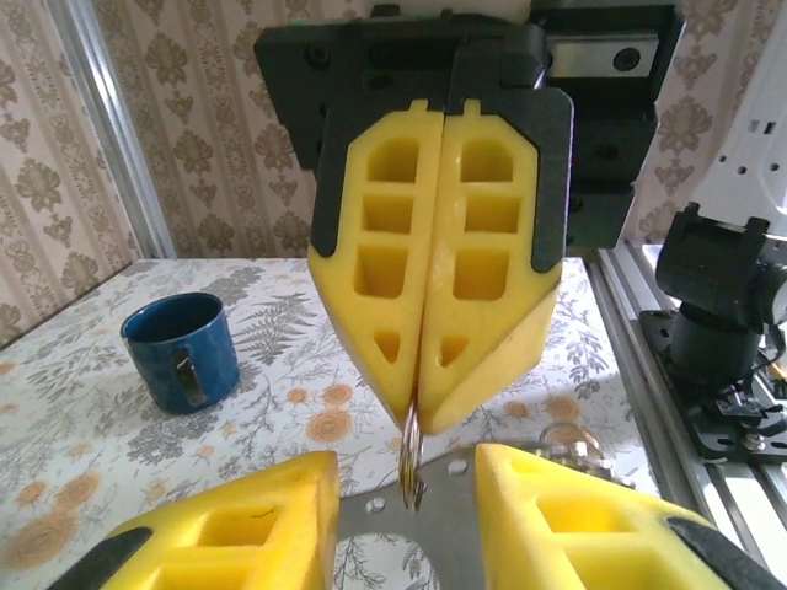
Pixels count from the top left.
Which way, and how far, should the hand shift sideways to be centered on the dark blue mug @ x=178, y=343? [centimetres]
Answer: 18.6 to the left
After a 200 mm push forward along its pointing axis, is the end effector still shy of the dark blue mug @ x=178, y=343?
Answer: Yes.
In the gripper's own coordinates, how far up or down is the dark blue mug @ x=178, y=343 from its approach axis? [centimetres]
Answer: 13.8 down
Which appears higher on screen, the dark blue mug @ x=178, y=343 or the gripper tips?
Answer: The dark blue mug @ x=178, y=343.
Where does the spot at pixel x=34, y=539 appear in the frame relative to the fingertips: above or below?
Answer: Below.
